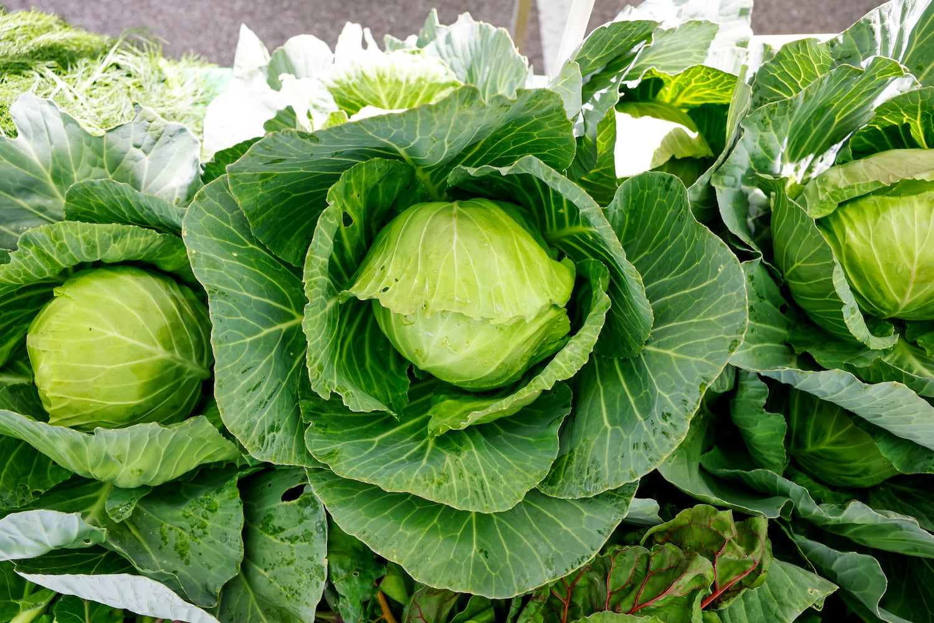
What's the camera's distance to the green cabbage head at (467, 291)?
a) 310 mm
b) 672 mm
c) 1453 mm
b) 672 mm
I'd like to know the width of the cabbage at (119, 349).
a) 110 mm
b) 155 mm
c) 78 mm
b) 155 mm
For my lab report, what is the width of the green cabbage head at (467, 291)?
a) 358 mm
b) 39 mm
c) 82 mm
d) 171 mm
d) 171 mm
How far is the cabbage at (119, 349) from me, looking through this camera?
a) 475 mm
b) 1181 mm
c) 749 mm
c) 749 mm
